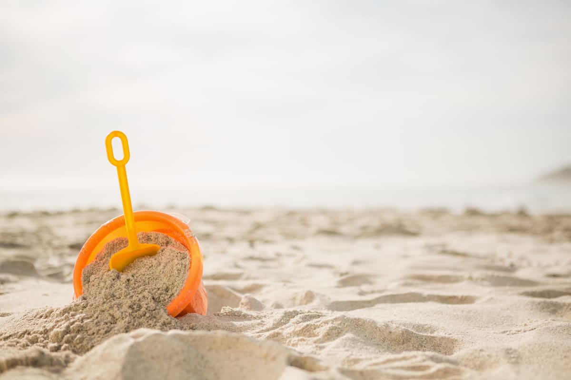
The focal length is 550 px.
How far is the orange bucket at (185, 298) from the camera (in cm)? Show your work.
Opposite edges: (74, 264), (204, 263)
Physical size ≈ 19.1 cm
Size in pixels = sqrt((204 - 74)^2 + (264 - 263)^2) = 130 px
Distance from the camera = focal length * physical size / size in pixels = 550 * 19.1 / 130 = 80.8 cm
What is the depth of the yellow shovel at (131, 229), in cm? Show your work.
Opposite edges: (116, 130), (121, 271)
Physical size ≈ 20.1 cm
Size in pixels = sqrt((121 - 116)^2 + (271 - 130)^2) = 141 px
Distance from the camera = focal length * physical size / size in pixels = 550 * 20.1 / 141 = 78.4 cm
